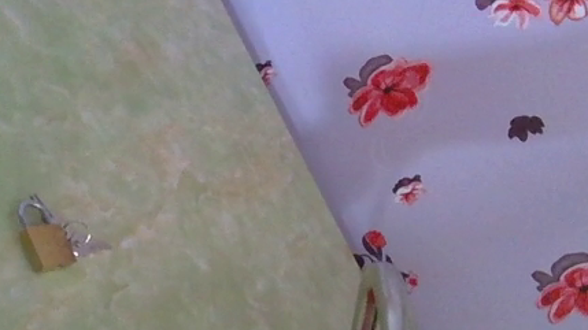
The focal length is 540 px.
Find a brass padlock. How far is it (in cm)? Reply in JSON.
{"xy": [50, 252], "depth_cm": 29.9}
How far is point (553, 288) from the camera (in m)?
0.69
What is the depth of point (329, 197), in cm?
77.8
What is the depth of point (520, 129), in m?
0.68
